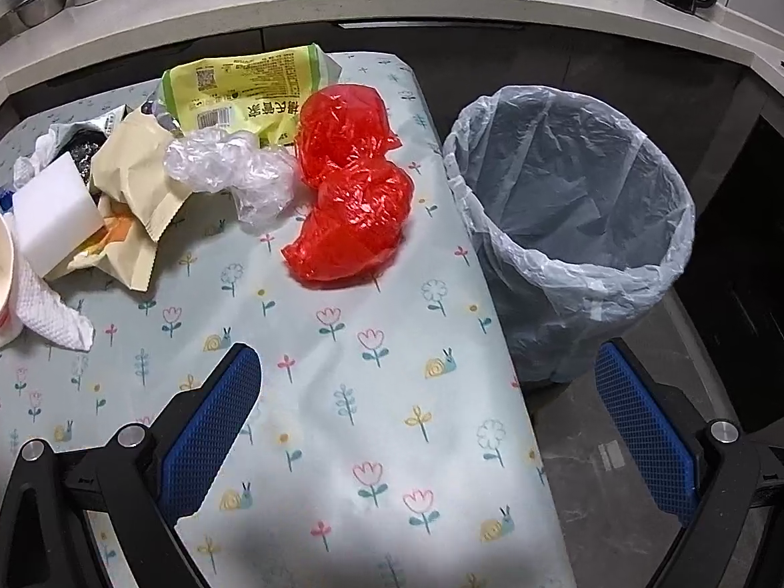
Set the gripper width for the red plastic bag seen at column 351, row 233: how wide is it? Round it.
roughly 6 cm

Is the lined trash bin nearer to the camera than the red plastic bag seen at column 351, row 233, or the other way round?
the red plastic bag

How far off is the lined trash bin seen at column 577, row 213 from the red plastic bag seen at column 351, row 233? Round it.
roughly 36 cm

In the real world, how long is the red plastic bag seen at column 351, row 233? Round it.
roughly 9 cm

